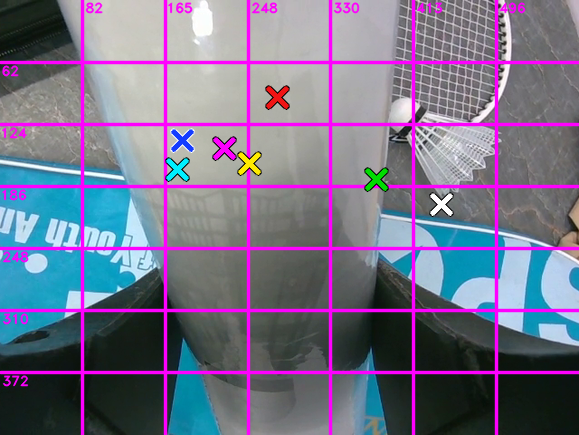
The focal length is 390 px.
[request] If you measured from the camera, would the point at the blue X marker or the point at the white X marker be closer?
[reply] the point at the blue X marker
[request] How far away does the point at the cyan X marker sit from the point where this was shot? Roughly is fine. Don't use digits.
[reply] seven centimetres
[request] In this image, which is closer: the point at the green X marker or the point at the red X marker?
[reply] the point at the red X marker
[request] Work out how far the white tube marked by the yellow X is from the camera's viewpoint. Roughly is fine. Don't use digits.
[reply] seven centimetres
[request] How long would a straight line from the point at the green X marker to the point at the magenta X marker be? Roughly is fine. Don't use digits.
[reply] four centimetres
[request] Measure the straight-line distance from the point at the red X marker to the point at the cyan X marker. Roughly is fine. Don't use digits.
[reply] two centimetres
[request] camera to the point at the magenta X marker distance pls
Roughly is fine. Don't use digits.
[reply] seven centimetres
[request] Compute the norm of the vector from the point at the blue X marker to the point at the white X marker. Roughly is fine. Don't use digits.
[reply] thirty-three centimetres
